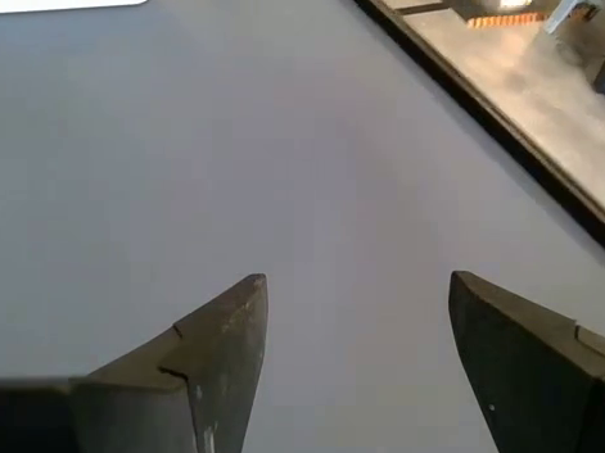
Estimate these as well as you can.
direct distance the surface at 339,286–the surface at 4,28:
364mm
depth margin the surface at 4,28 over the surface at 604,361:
307mm
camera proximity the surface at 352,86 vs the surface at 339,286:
the surface at 339,286
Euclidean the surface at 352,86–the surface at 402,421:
319mm
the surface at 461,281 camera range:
100mm
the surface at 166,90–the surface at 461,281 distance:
338mm
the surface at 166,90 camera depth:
368mm
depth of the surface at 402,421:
254mm
